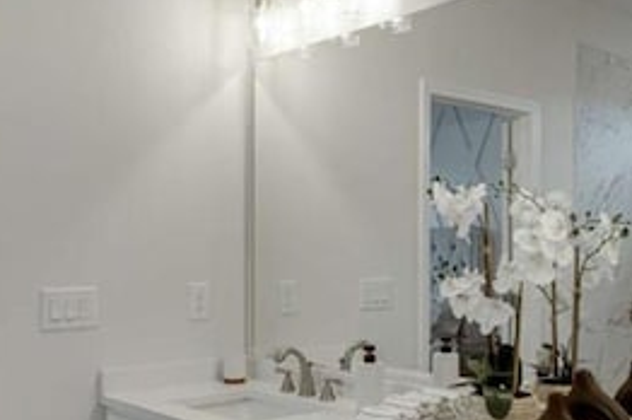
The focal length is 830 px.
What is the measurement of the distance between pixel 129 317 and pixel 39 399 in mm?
368

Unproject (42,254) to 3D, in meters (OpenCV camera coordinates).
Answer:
(-0.82, 0.14, 2.48)

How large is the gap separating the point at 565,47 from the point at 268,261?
1.30m

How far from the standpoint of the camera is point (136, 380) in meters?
2.64

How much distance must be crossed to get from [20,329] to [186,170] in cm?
75

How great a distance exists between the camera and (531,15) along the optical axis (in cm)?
208

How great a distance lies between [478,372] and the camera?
194 centimetres

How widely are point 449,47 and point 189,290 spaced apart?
3.89 ft

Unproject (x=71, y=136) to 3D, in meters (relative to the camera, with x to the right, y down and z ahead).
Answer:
(-0.75, -0.22, 2.56)

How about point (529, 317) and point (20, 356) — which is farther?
point (20, 356)

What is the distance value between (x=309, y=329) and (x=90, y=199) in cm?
81

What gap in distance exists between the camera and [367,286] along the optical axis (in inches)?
99.8

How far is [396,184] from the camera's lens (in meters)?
2.47

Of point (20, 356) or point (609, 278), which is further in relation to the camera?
point (20, 356)

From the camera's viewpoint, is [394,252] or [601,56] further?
[394,252]

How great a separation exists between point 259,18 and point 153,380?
126 cm

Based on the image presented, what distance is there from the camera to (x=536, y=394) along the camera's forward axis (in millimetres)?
1877

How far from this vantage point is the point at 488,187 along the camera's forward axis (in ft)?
6.92

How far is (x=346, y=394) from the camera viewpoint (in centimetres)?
255

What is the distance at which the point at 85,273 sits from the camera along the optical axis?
2.57m

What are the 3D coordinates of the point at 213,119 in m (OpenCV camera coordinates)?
(-0.35, -0.31, 2.88)
